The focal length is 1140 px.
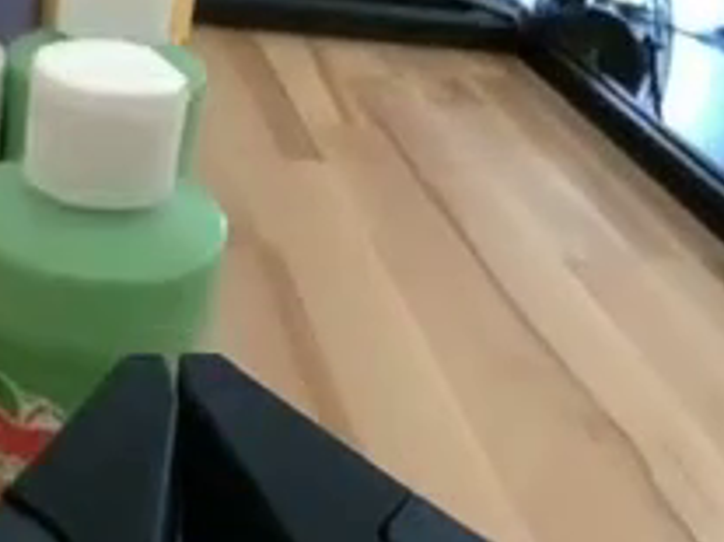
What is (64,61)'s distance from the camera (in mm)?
187

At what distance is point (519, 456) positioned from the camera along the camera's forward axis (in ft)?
1.337

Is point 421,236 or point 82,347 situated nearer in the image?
point 82,347

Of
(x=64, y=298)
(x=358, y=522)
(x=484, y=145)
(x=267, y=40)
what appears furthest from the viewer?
(x=267, y=40)

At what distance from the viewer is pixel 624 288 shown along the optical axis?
0.538 meters

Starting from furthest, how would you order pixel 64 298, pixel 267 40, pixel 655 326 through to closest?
pixel 267 40 > pixel 655 326 > pixel 64 298

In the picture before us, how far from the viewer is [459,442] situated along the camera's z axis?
0.407 meters

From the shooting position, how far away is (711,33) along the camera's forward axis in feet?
13.875

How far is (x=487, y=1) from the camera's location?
83.9cm

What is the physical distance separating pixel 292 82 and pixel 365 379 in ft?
0.990

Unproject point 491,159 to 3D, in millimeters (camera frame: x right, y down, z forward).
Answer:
(66, -61, 641)

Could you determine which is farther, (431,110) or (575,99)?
(575,99)

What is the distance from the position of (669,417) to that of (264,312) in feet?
0.496

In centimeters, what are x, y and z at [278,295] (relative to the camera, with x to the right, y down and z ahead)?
(-3.5, 1.0, 46.3)

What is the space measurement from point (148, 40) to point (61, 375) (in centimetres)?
10.0

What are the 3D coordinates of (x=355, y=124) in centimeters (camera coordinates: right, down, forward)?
(-0.6, -8.1, 64.2)

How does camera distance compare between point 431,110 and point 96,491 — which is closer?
point 96,491

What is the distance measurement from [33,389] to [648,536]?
9.82 inches

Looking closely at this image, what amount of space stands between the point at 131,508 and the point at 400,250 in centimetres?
45.0

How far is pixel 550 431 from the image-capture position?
0.425m

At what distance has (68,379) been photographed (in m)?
0.190

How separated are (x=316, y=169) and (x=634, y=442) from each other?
215mm

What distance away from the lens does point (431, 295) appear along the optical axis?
1.614ft
